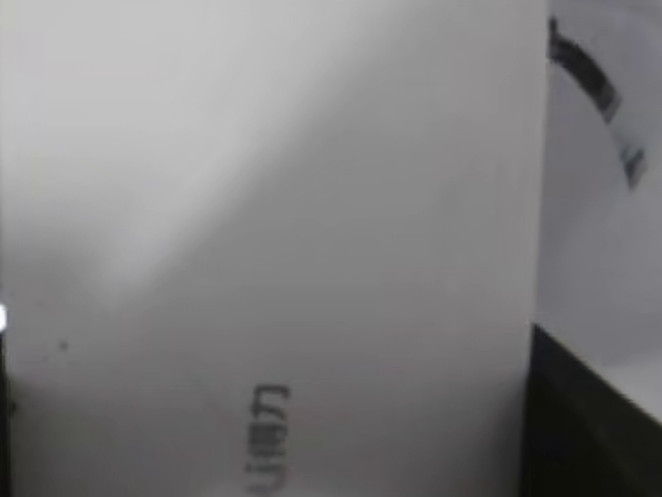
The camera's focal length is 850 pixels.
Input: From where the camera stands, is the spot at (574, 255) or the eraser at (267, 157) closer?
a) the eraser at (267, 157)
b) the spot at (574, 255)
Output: a
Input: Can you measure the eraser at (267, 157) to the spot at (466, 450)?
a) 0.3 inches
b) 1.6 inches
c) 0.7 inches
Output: b
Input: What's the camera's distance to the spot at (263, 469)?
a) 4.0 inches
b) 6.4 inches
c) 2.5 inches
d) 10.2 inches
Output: a
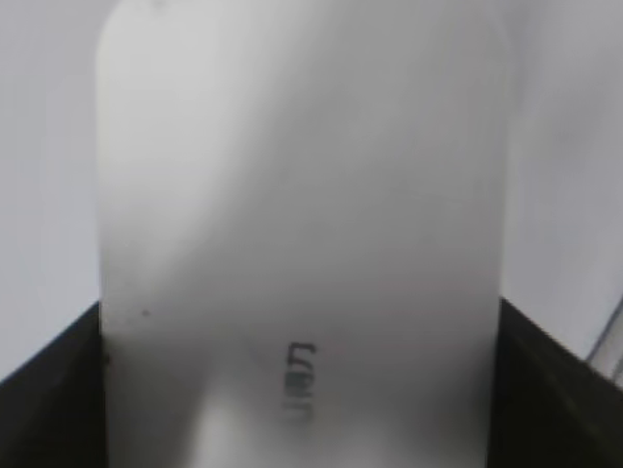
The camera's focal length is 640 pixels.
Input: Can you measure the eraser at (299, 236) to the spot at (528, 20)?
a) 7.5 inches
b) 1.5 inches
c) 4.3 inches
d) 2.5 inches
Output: a
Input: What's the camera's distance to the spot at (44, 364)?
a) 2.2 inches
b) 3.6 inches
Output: b
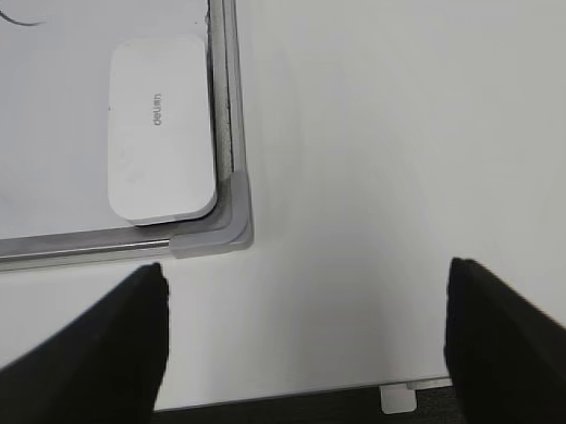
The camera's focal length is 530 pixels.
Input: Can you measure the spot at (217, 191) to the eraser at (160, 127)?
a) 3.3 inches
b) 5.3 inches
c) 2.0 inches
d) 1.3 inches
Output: c
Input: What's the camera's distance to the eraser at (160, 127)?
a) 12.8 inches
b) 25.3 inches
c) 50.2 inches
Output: a
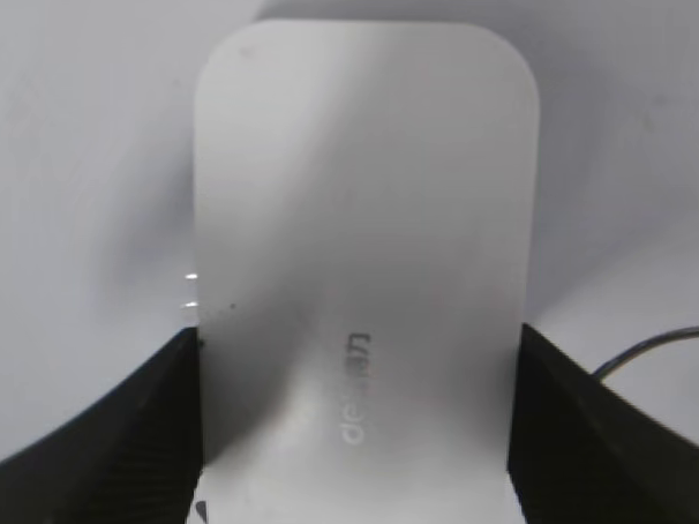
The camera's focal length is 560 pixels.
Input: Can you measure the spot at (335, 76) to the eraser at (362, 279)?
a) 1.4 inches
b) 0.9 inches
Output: a
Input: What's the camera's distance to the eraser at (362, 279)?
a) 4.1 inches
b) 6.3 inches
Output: a
